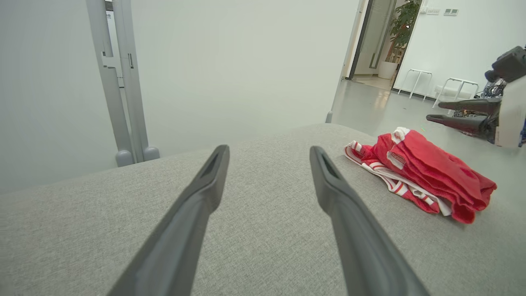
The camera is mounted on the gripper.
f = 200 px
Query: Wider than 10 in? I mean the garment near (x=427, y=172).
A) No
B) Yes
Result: A)
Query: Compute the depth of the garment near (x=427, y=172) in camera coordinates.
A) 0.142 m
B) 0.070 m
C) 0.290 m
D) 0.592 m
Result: C)
